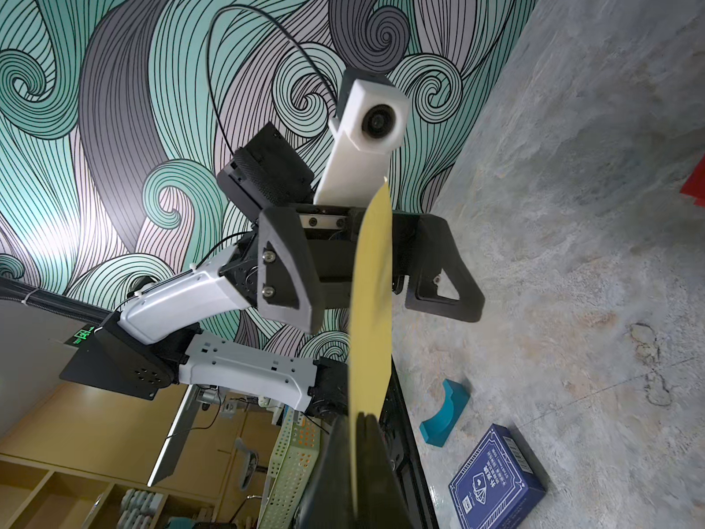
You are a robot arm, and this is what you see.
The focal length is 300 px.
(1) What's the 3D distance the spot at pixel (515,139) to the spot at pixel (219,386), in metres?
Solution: The distance is about 0.588 m.
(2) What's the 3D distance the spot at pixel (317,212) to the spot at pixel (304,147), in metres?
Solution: The distance is about 0.477 m.
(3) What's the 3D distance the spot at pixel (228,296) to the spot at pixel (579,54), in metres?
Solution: The distance is about 0.524 m.
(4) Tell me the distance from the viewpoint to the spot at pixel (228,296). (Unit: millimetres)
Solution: It's roughly 327 mm from the lens.
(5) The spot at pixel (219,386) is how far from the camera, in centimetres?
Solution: Close to 47.5 cm.
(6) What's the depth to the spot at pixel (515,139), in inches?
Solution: The spot at pixel (515,139) sits about 18.0 in away.
